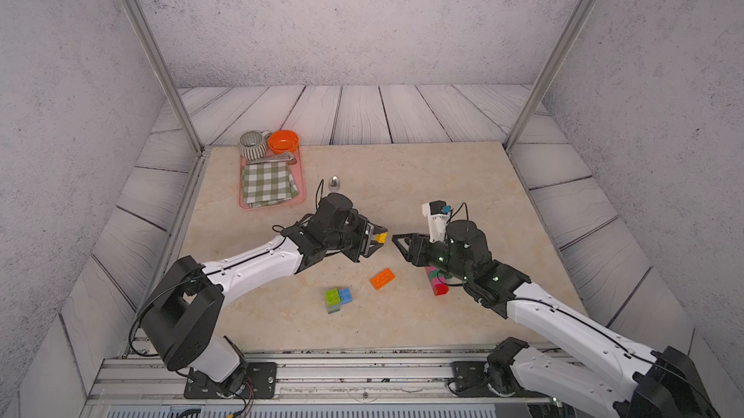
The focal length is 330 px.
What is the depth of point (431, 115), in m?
1.172
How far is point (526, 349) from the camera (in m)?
0.646
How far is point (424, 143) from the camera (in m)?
1.267
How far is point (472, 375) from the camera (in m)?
0.745
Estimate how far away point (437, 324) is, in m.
0.831
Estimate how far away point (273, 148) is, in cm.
117.6
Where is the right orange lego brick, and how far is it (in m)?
(382, 279), 0.902 m
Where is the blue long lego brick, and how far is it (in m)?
(345, 294), 0.825 m
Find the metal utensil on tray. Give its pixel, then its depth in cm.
(287, 158), 113.9 cm
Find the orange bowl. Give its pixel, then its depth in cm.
(281, 142), 120.6 cm
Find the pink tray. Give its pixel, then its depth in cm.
(297, 169), 115.7 cm
